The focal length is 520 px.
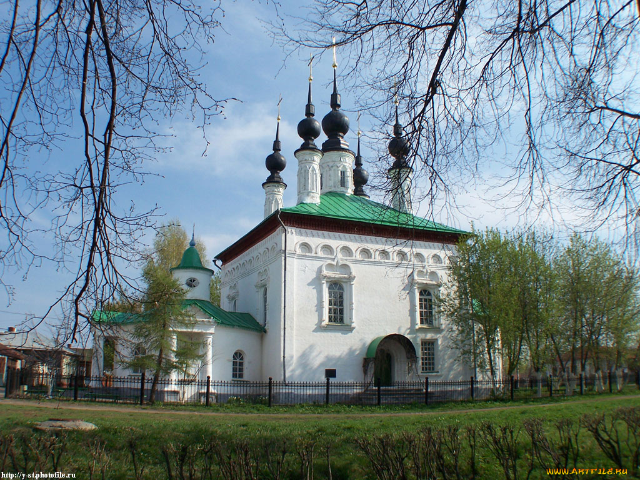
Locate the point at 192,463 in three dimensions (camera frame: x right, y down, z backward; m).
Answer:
(-1.01, 1.77, -4.13)

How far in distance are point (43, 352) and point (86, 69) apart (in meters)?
2.34

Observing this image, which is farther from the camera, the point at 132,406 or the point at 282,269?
the point at 282,269

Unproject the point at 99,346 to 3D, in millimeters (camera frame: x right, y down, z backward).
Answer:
(-2051, 992, -4863)

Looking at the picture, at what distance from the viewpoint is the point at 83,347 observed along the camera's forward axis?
14.3 ft

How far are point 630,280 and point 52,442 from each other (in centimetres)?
660

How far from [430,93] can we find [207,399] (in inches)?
453

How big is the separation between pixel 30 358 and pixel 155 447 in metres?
3.26

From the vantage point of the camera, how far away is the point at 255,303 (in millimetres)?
20688

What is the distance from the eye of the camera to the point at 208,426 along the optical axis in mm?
8750

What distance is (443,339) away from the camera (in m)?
20.0

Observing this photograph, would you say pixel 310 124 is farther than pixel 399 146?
Yes

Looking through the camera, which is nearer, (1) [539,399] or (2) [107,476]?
(2) [107,476]

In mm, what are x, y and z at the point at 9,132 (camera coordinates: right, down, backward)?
(-2173, -755, -3658)

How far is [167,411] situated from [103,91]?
387 inches

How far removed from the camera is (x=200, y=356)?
1595 cm

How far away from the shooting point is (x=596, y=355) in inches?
872

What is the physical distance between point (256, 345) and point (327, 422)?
959 cm

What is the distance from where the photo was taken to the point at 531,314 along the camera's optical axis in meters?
18.0

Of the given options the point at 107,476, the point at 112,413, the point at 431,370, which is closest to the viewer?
the point at 107,476

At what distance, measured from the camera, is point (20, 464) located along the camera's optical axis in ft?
17.0

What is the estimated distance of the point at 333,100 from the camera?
23.2 meters

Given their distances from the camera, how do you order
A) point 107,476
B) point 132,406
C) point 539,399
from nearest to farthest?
point 107,476 < point 132,406 < point 539,399
